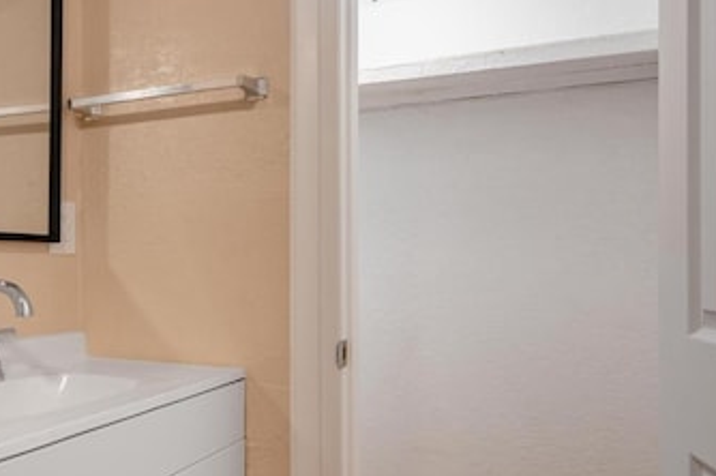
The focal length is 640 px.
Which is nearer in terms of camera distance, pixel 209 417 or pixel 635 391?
pixel 209 417

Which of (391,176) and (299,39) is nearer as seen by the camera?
(299,39)

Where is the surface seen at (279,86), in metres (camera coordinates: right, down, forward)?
(-0.19, -0.36, 1.53)

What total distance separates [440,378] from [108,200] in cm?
152

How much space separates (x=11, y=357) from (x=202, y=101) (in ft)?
2.55

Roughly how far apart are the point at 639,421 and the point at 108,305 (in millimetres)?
1864

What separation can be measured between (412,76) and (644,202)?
0.93 m

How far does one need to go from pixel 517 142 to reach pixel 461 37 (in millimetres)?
463

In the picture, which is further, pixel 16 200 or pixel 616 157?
pixel 616 157

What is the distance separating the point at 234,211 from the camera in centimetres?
155

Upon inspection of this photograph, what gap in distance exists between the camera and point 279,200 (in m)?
1.52

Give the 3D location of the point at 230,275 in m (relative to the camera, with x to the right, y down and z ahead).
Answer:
(-0.32, 0.09, 1.55)

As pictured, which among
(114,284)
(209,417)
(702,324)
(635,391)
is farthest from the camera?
(635,391)

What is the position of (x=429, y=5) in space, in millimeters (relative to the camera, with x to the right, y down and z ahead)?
(271, -926, 2611)

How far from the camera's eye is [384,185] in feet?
8.86

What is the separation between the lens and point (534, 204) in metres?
2.50

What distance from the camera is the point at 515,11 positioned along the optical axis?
2488mm

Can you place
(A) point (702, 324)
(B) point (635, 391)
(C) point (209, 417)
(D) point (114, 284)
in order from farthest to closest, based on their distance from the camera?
(B) point (635, 391) → (D) point (114, 284) → (C) point (209, 417) → (A) point (702, 324)

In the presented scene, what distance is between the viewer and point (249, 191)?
154cm

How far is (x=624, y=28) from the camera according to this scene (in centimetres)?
236

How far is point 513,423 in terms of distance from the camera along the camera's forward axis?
98.3 inches

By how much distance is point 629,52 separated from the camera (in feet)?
7.15

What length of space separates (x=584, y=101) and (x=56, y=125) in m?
1.82
